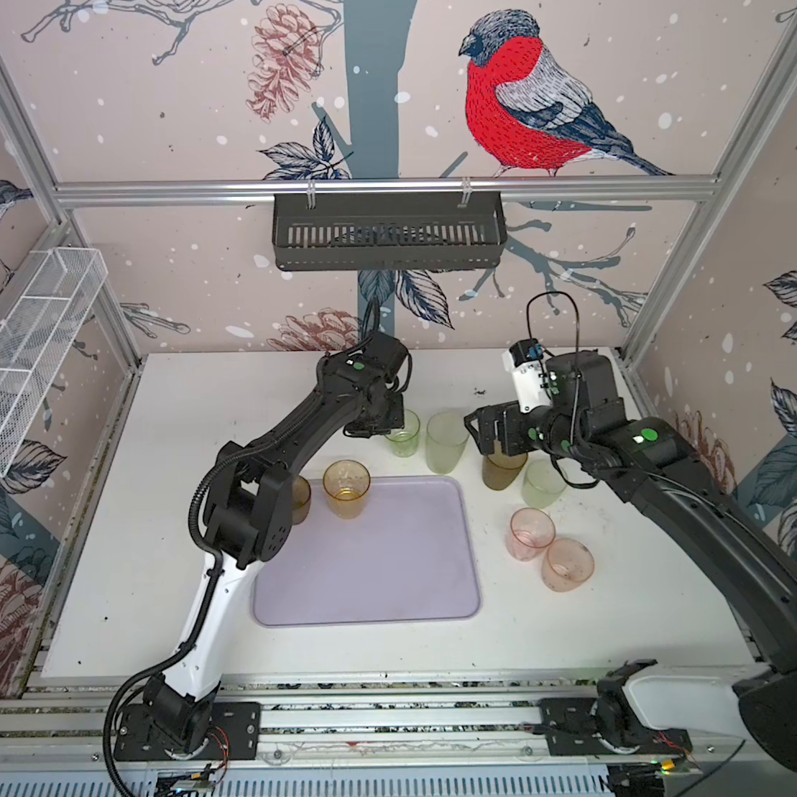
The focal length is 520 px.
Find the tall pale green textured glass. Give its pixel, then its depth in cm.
(444, 441), 93.1 cm
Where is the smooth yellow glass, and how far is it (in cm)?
(346, 481), 98.1 cm
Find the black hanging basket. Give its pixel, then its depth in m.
(427, 231), 1.077 m
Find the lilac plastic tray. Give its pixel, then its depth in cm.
(373, 550), 91.7 cm
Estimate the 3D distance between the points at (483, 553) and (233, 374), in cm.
68.0
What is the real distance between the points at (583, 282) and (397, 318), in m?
0.407
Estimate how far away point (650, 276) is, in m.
1.111
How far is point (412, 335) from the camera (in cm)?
123.4
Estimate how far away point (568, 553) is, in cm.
84.5
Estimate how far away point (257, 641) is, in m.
0.834
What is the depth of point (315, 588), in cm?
87.6
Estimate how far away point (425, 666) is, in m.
0.809
